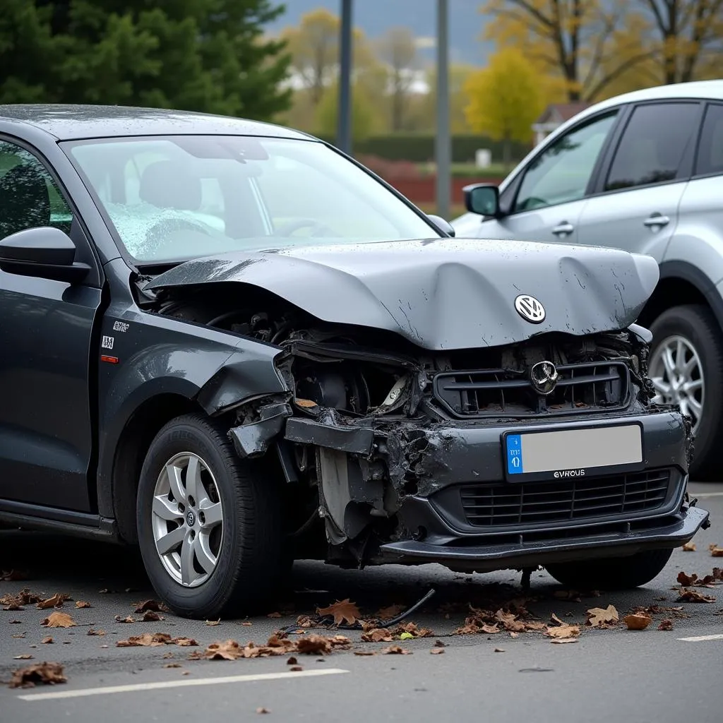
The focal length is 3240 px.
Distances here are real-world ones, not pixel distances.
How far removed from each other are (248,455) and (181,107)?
47.3 meters

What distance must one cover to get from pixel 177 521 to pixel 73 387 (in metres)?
0.94

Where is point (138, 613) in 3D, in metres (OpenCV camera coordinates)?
(-0.82, 0.93, 11.89)

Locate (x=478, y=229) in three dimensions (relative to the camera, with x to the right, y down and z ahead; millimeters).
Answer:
(786, -886, 21806)

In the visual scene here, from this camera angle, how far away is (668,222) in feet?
61.5

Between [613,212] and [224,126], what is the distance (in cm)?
559

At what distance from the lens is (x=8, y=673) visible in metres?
9.75

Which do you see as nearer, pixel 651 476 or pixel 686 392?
pixel 651 476

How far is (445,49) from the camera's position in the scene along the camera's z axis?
44800mm

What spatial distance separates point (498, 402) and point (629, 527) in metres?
0.74

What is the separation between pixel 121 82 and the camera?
55.2m

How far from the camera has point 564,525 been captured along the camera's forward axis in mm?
11010

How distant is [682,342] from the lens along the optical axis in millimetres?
18684

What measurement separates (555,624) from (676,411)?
3.42 ft

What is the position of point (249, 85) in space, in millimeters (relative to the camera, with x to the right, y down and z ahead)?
(-2394, -5913, 69316)

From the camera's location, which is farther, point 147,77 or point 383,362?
point 147,77

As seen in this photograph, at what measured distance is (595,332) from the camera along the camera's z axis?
37.2ft

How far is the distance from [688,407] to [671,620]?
286 inches

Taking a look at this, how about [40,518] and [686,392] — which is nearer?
[40,518]

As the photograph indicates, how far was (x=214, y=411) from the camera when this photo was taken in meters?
11.1

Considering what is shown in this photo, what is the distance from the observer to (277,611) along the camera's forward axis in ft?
38.5

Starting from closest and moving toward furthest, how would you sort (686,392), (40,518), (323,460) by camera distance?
1. (323,460)
2. (40,518)
3. (686,392)

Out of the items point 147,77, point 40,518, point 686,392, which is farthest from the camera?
point 147,77
